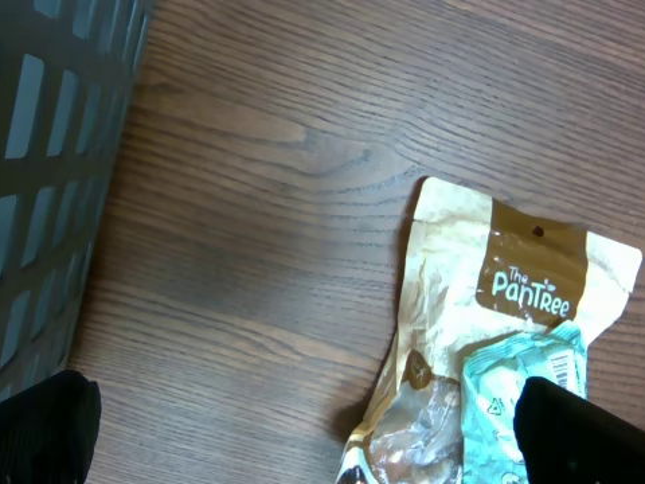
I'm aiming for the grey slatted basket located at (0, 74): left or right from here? left
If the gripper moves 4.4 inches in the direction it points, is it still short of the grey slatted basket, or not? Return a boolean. false
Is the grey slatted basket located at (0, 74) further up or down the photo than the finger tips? up
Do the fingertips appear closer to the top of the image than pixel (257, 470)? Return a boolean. true
